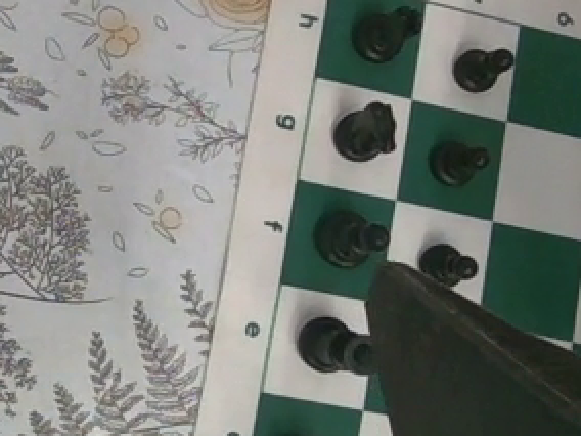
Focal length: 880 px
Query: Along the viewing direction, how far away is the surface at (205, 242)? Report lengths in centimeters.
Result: 30.2 centimeters
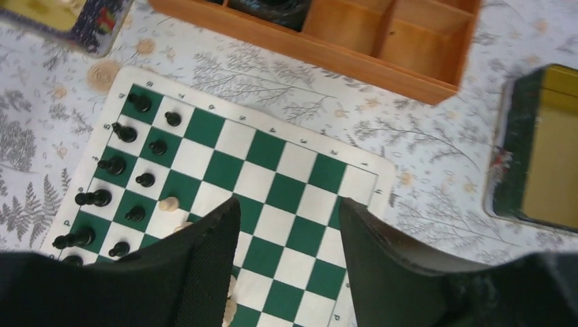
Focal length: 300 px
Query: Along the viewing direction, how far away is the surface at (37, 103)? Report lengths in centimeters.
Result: 31.7 centimeters
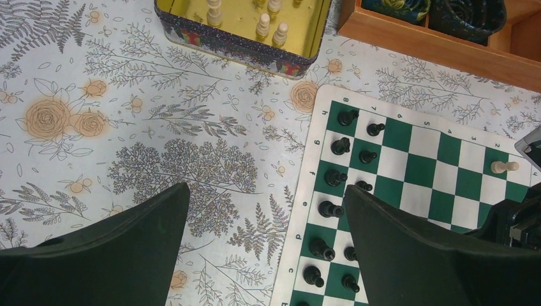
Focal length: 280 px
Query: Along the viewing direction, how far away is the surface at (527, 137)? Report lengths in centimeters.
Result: 19.5 centimeters
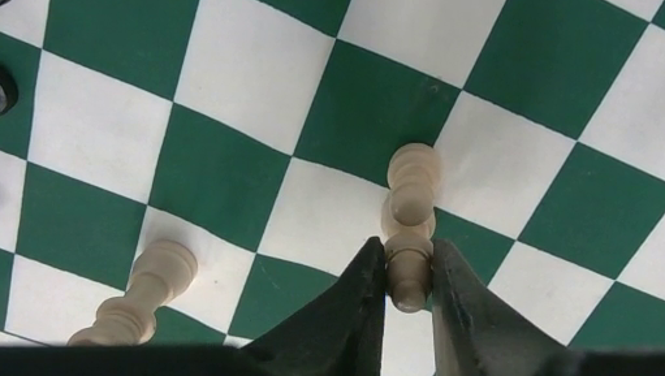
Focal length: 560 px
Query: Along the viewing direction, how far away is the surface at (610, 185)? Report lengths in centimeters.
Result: 15.7 centimeters
